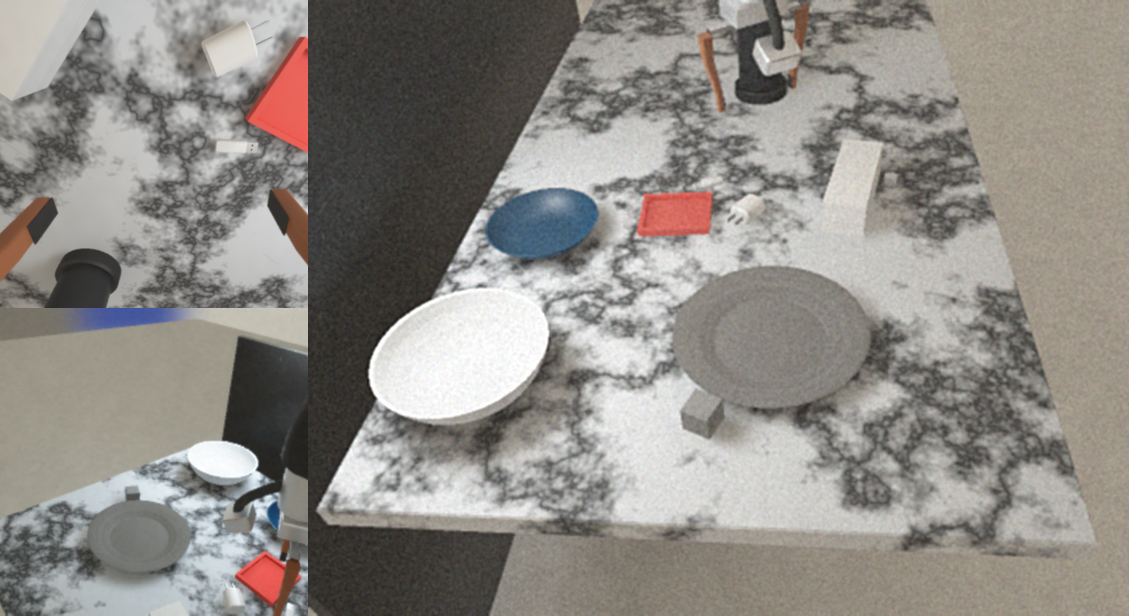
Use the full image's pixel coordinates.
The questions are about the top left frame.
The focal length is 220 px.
- gripper to the block: go left or go right?
- left
- Work out how much the end effector should move sideways and vertically to point at the charger.
- right: 5.0 cm; up: 6.2 cm
- What about the USB stick, within 9 cm of the jaw tips? True or false?
- false
- tcp to the charger along the approach axis, how far
- 10.8 cm
